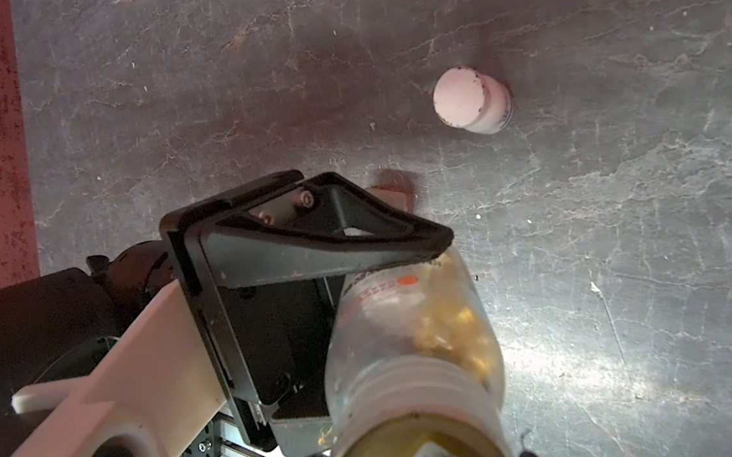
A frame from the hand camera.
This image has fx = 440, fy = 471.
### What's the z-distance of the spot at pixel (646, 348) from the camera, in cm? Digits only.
27.8

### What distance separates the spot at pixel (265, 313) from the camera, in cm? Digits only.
17.5

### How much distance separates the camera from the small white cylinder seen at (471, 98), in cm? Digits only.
24.6

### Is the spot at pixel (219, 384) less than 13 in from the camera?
yes

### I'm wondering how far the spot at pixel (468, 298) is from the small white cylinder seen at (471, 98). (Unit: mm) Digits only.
152

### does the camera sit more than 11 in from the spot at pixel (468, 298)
no

